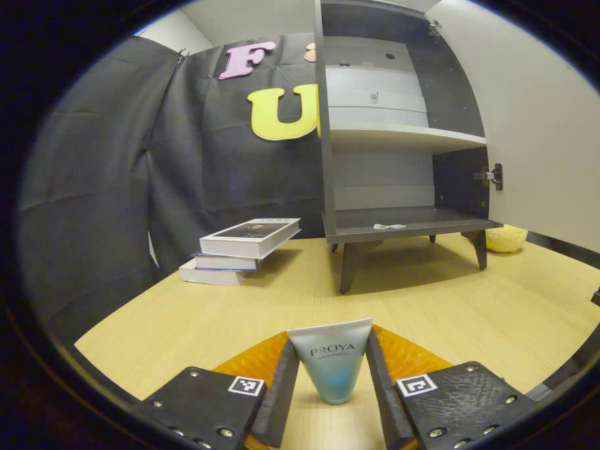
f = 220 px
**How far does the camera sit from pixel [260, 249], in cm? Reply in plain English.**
Depth: 42.0 centimeters.

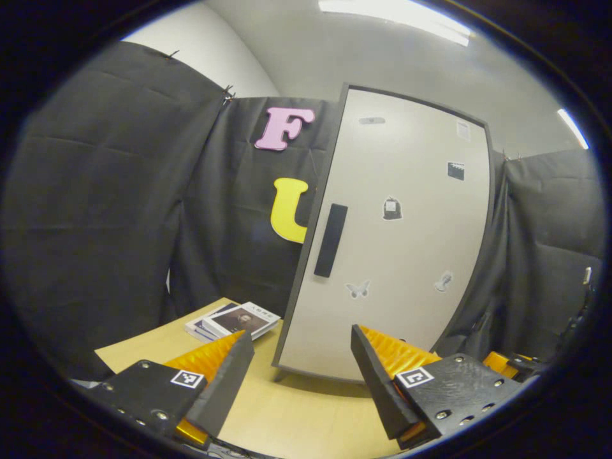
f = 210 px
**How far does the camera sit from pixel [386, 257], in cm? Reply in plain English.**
Depth: 38.2 centimeters.

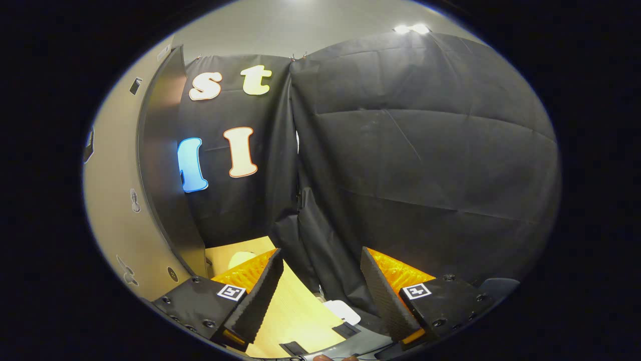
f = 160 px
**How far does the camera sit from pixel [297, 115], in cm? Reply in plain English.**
Depth: 87.7 centimeters.

